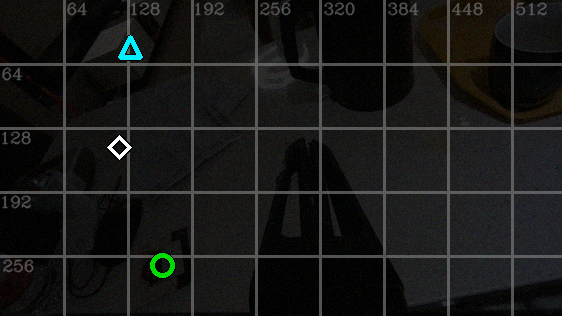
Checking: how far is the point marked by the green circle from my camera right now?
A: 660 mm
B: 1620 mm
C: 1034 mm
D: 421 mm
D: 421 mm
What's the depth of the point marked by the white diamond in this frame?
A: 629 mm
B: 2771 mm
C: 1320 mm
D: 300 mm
A: 629 mm
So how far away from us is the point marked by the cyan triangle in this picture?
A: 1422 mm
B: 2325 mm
B: 2325 mm
